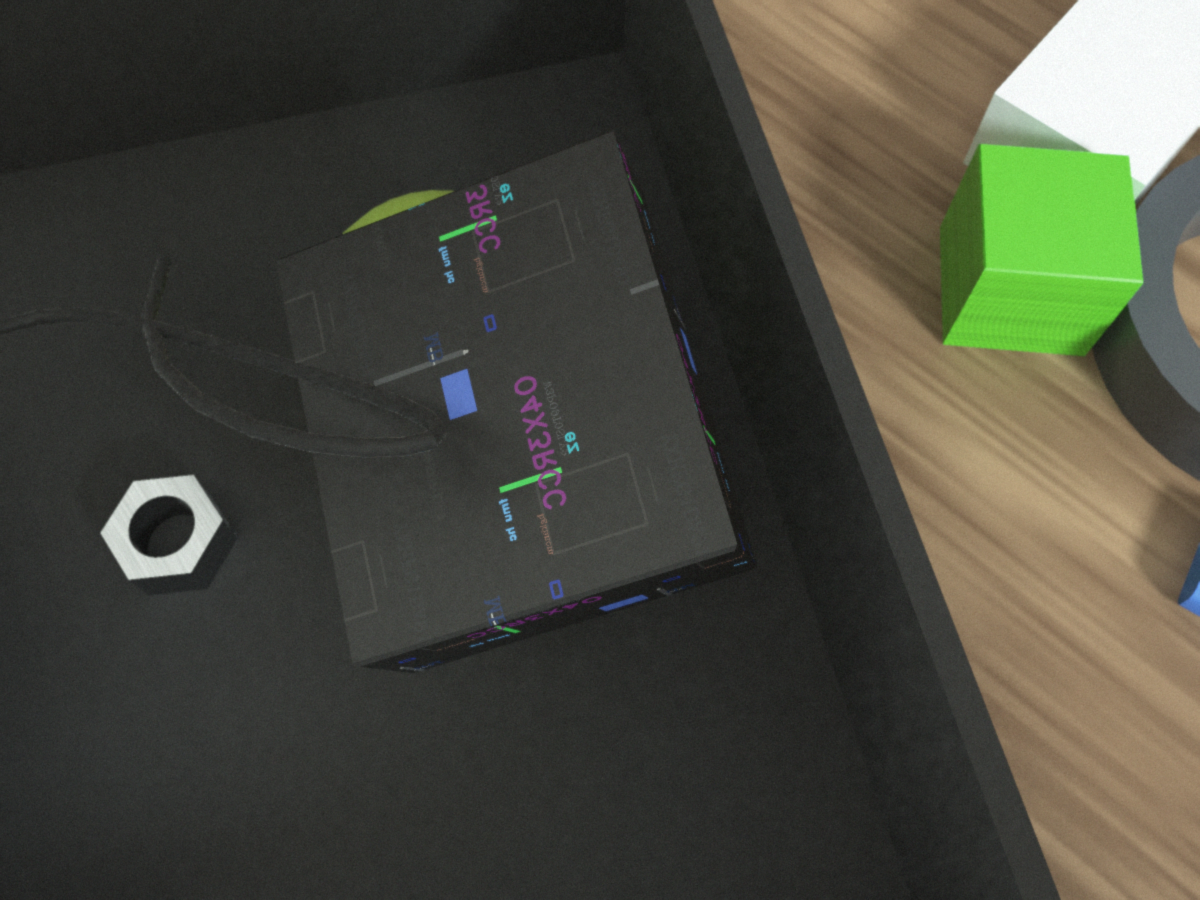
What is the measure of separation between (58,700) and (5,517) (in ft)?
0.172

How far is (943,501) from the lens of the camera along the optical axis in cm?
30.5

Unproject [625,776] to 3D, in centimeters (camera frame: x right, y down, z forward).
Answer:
(0.6, 7.7, 27.4)

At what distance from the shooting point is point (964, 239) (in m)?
0.309

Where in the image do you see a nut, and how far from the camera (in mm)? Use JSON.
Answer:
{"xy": [153, 511], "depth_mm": 293}

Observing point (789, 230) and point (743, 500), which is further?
point (743, 500)

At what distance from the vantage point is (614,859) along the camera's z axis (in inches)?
10.49

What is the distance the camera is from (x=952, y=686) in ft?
0.689

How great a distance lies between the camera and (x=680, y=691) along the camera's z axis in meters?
0.282

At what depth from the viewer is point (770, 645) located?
0.286 m

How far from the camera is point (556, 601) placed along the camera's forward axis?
0.676 feet

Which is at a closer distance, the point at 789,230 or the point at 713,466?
the point at 713,466

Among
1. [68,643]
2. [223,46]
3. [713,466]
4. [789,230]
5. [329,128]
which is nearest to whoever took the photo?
[713,466]

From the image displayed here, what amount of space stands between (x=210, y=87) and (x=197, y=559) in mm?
141

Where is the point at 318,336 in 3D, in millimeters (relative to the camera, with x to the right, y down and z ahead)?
(-56, -23, 232)

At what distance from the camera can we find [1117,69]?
324 mm

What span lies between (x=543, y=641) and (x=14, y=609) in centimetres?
13.3

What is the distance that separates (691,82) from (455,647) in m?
0.154
